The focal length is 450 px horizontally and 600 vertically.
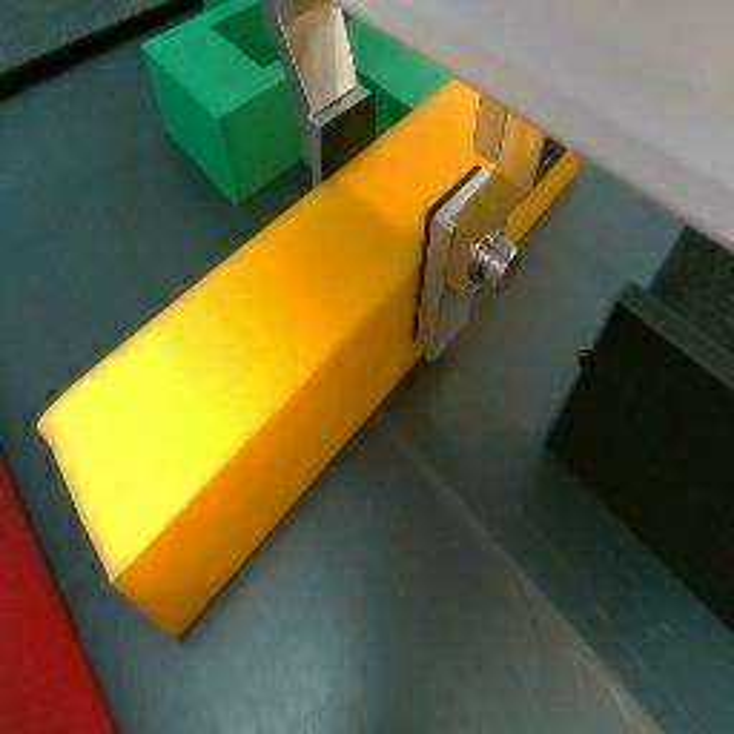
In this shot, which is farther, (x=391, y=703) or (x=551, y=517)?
(x=551, y=517)

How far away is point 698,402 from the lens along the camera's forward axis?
0.092m

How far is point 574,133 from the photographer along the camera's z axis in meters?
0.055

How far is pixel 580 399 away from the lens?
4.59 inches

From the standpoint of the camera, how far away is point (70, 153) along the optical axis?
205 millimetres

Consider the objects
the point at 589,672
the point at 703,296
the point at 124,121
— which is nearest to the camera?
the point at 589,672

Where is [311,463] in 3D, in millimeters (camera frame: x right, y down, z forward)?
(-13, 19, 121)

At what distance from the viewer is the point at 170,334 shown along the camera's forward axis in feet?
0.341

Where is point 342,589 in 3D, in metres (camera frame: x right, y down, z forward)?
(-0.004, 0.043, 0.117)

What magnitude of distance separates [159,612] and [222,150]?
129mm

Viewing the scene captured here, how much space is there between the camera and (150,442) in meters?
0.091

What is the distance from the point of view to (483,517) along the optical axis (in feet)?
0.413

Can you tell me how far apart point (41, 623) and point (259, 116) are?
5.65 inches

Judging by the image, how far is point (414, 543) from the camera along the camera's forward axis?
0.403 feet

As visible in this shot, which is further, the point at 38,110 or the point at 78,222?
the point at 38,110

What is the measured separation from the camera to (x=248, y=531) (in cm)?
11.2

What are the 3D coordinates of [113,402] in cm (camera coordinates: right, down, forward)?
(-5.2, 0.5, 9.5)

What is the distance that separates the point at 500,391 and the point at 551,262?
53 millimetres

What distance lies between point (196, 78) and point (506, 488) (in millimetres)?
162

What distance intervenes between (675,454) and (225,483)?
0.101 meters

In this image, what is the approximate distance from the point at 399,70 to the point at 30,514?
170 mm

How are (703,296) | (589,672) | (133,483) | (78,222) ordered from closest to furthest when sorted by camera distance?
(133,483)
(589,672)
(703,296)
(78,222)

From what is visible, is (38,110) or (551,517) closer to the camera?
(551,517)
